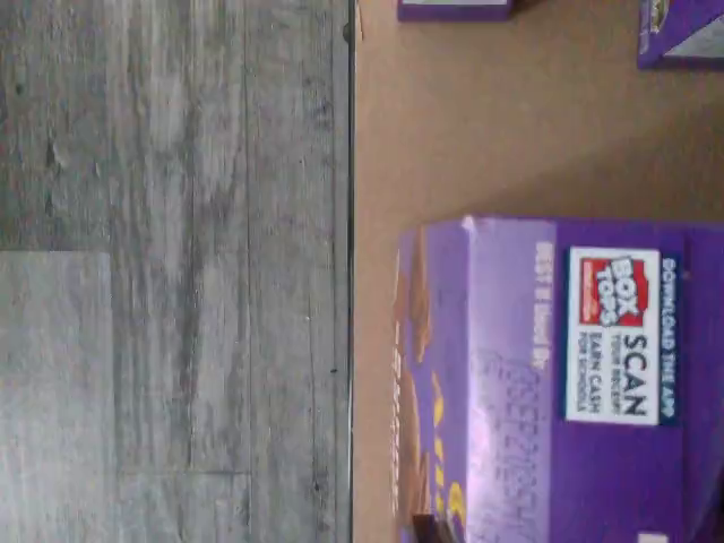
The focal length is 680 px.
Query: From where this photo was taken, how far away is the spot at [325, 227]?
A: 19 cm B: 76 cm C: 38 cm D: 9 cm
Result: C
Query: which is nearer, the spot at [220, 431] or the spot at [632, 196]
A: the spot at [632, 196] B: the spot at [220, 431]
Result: A
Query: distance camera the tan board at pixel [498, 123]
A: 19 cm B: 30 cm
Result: B
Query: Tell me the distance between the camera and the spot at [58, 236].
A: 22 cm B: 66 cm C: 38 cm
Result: C
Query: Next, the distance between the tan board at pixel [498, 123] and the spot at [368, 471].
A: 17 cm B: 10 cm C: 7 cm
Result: A
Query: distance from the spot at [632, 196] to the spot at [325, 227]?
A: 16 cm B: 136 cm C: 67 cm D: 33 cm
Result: A
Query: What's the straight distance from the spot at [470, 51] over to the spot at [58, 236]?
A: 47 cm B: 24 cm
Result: B
